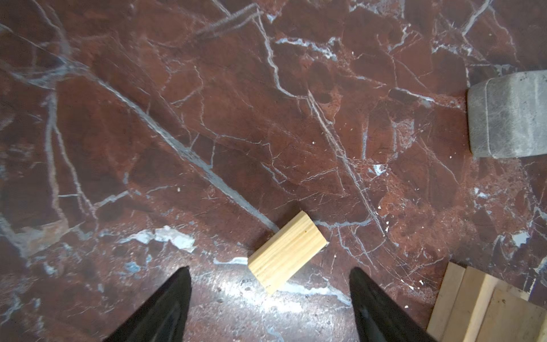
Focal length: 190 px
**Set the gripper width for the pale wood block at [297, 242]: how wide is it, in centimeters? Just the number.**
3.2

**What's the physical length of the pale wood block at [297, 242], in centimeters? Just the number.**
5.9

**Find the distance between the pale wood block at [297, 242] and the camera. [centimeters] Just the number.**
15.2

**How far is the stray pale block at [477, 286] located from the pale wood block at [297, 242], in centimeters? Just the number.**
15.7

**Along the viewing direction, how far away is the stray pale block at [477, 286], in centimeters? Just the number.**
16.0

